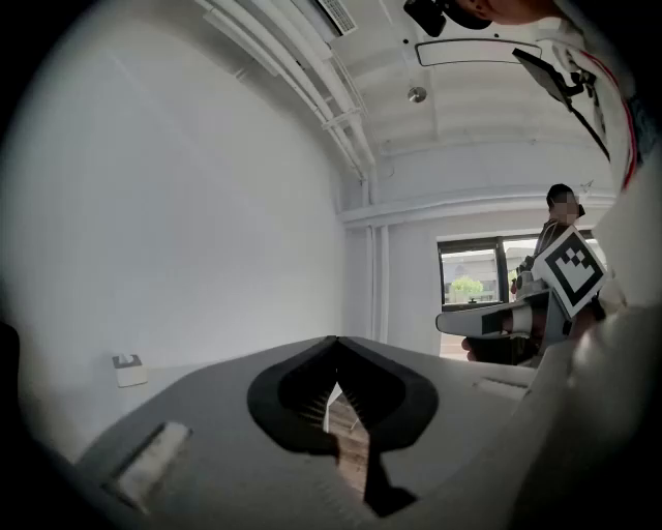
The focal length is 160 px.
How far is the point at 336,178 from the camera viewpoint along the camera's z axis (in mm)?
1968

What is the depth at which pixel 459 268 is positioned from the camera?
177.0 centimetres

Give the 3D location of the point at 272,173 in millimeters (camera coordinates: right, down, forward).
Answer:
(-437, -658, 1027)

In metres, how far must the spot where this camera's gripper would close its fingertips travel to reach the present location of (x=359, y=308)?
1.927

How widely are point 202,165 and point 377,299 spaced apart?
1945mm

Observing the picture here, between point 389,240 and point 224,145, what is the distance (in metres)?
1.910

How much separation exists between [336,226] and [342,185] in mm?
735

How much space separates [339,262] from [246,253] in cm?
117.2

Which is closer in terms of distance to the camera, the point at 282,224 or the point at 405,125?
the point at 282,224

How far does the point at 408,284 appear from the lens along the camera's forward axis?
5.750ft

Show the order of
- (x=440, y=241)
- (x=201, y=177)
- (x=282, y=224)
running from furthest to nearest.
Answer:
(x=440, y=241)
(x=282, y=224)
(x=201, y=177)

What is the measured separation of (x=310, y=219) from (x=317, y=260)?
0.381 metres

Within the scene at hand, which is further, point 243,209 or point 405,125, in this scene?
point 405,125

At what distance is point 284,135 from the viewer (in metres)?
1.140

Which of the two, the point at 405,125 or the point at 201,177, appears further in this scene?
the point at 405,125

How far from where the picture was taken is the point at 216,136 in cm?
63.9

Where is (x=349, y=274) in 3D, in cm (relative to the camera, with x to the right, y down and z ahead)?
(23.3, 17.1, 205.3)

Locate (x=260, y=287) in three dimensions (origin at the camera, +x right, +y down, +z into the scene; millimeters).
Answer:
(-440, 156, 906)

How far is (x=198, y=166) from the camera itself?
0.580m

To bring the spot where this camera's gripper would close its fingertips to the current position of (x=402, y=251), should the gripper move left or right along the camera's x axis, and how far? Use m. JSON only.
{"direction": "right", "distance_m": 0.884}

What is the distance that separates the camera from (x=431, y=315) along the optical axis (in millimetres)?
1569

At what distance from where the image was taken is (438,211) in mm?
1435

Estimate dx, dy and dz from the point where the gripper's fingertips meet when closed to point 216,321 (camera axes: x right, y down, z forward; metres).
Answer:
(-0.585, 0.246, 0.543)

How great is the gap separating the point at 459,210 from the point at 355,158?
1.323 meters

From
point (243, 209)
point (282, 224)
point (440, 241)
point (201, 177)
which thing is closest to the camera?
point (201, 177)

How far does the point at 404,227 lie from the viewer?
1.890 metres

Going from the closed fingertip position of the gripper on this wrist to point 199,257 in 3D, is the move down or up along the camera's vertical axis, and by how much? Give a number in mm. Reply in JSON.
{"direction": "up", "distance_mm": 76}
